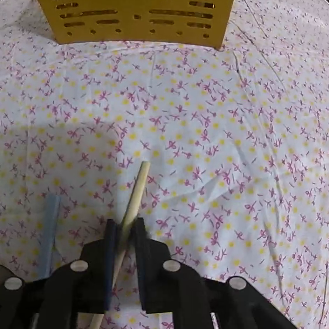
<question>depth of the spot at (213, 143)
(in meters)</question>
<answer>It's 0.140 m away.</answer>
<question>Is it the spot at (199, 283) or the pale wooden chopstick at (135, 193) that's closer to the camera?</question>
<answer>The spot at (199, 283) is closer to the camera.</answer>
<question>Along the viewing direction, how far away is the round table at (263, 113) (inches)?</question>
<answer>Its depth is about 5.9 in.</answer>
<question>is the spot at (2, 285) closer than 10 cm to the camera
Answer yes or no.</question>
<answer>Yes.</answer>
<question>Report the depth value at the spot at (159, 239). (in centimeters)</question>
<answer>Roughly 12.1 cm from the viewpoint.</answer>
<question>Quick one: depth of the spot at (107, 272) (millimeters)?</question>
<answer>Somewhere near 74 mm.</answer>
